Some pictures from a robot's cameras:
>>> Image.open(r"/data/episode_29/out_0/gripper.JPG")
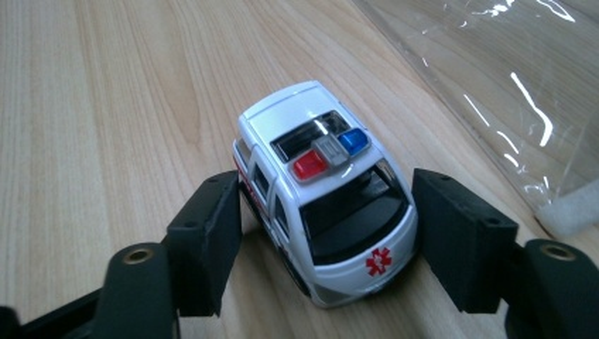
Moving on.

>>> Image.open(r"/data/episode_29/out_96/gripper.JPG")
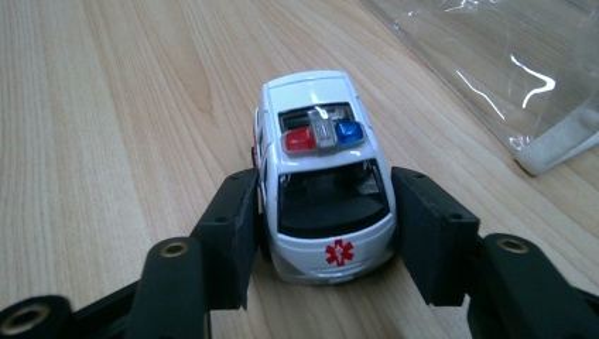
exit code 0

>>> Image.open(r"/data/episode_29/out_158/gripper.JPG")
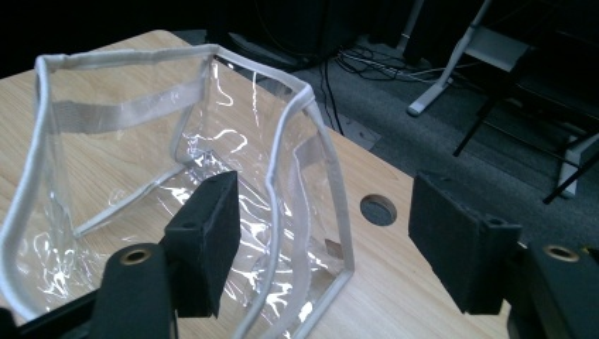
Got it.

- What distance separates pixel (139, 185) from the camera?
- 36.6 cm
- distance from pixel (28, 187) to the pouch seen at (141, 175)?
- 25.7 cm
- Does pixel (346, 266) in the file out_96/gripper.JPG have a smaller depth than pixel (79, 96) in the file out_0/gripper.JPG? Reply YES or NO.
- YES
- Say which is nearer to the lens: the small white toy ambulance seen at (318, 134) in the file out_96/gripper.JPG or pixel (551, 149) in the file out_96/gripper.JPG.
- The small white toy ambulance seen at (318, 134) in the file out_96/gripper.JPG
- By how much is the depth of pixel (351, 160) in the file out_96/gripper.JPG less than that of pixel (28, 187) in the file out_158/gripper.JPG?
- 5.0 cm
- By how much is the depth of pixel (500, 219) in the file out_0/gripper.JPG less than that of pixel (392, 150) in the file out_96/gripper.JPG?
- 6.3 cm
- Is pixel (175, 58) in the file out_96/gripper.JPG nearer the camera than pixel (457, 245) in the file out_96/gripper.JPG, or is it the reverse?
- Pixel (457, 245) in the file out_96/gripper.JPG
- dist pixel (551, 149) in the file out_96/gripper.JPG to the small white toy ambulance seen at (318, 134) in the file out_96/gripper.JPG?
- 9.1 cm
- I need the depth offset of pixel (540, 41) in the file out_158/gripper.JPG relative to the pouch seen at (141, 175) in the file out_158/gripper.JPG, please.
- 75.6 cm
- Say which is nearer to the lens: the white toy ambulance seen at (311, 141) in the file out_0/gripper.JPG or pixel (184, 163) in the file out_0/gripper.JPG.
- The white toy ambulance seen at (311, 141) in the file out_0/gripper.JPG
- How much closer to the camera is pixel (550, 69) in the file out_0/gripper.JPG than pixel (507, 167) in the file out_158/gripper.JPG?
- 129.8 cm
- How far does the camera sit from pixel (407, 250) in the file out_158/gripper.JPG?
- 36.3 cm
